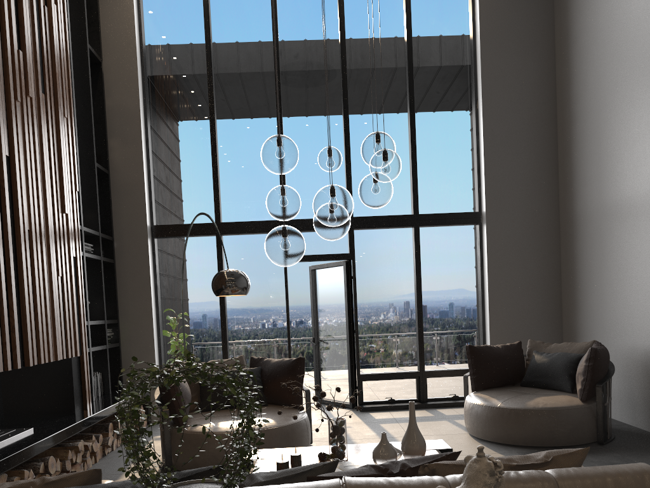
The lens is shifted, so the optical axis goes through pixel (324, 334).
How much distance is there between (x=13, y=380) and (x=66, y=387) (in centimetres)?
46

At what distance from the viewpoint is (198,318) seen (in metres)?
7.30

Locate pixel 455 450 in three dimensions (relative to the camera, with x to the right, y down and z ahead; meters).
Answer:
(1.20, 1.06, 5.10)

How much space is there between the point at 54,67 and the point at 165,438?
3.51m

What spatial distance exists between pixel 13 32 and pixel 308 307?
66.8 feet

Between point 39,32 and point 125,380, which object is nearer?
point 39,32

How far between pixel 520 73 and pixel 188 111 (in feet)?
14.0

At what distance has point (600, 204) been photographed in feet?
20.1

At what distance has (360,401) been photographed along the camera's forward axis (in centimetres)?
731

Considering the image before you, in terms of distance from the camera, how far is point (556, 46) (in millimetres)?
6992

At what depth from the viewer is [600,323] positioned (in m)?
6.26

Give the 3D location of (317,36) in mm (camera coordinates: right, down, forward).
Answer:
(-94, -3848, 7181)

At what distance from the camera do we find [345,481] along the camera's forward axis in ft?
5.60

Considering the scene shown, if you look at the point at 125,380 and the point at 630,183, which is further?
the point at 125,380

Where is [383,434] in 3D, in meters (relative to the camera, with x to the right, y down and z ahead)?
(0.35, 0.61, 3.38)

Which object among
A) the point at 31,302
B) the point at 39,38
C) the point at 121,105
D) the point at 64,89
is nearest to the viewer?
the point at 31,302

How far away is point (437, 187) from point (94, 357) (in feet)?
15.7

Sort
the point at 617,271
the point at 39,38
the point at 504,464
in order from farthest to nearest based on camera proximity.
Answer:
the point at 617,271
the point at 39,38
the point at 504,464

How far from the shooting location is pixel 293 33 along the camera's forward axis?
717 centimetres

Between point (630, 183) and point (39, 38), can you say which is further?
point (630, 183)

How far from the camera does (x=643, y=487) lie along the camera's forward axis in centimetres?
168

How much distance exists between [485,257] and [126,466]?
4945 mm

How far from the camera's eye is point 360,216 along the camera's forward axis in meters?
7.31
